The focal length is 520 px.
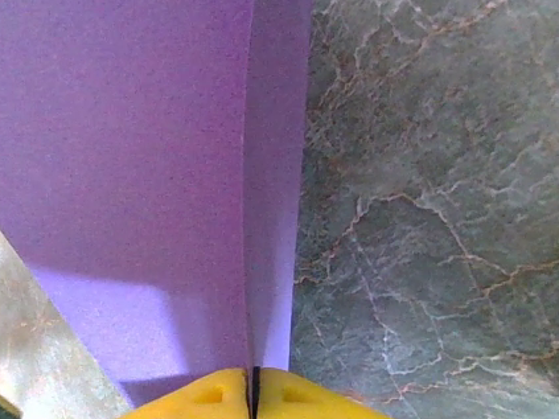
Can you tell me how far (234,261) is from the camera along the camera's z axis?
0.338ft

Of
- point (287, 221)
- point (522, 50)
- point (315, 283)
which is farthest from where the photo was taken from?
point (315, 283)

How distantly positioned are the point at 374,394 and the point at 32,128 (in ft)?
0.31

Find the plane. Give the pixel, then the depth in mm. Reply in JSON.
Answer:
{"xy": [134, 140], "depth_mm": 95}

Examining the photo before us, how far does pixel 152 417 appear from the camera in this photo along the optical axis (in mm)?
73

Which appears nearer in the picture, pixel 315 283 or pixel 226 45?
pixel 226 45

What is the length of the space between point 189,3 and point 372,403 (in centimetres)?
9.6

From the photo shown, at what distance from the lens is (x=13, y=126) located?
9.6cm

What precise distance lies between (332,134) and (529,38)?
43 millimetres

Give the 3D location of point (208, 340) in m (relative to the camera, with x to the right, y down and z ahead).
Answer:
(-0.016, 0.028, 0.112)

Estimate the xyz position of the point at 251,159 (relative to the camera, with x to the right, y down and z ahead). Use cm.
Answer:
(-0.5, -0.9, 9.5)

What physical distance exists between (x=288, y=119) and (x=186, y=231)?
0.03 meters

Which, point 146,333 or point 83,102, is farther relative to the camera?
point 146,333

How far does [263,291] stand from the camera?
4.12 inches

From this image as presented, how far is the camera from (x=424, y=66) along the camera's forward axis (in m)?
0.09

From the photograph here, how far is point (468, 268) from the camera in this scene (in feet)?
0.32

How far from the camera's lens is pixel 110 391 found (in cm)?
24.4

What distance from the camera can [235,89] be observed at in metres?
0.09
